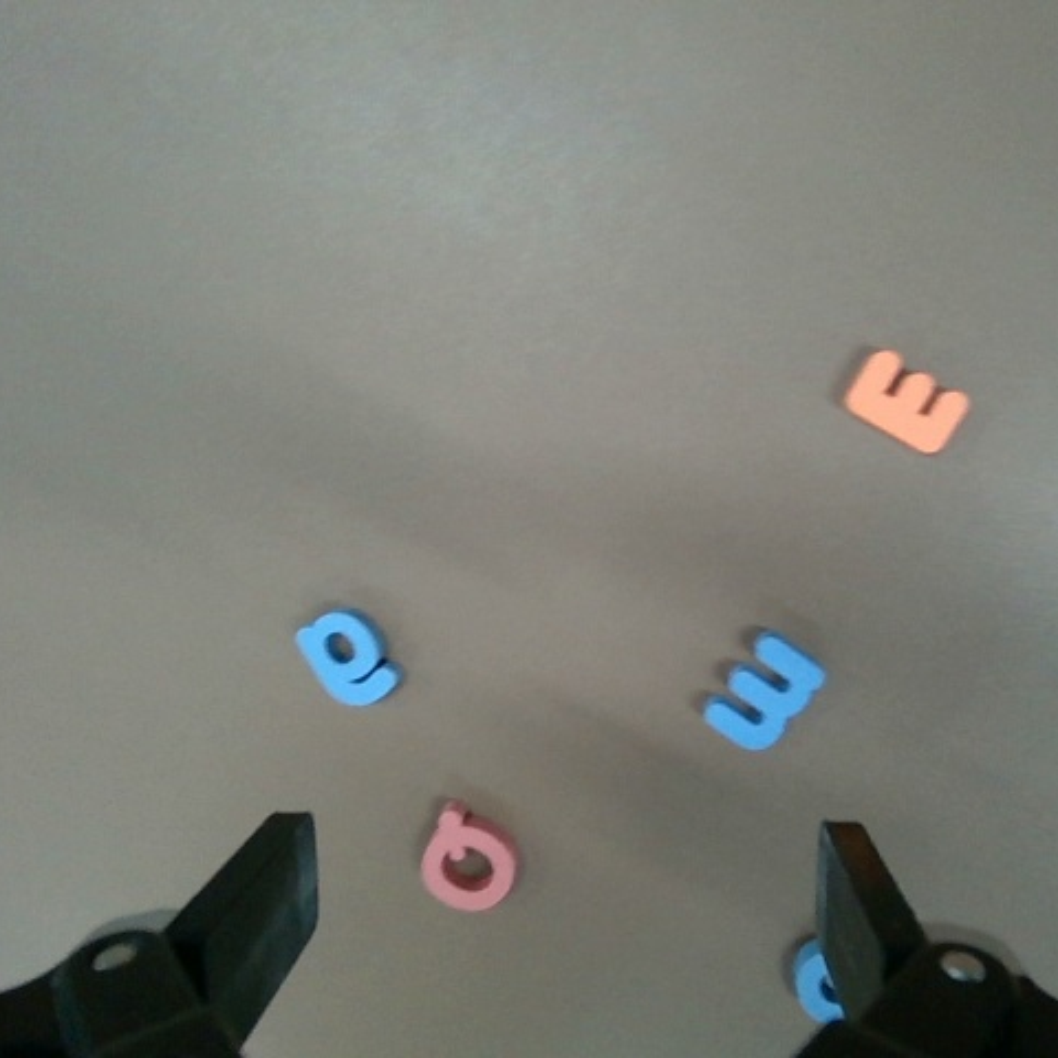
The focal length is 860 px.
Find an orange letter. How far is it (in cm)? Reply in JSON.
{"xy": [907, 408], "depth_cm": 25.5}
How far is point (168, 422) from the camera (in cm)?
27.6
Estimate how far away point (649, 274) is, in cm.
25.7
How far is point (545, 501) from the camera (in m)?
0.28
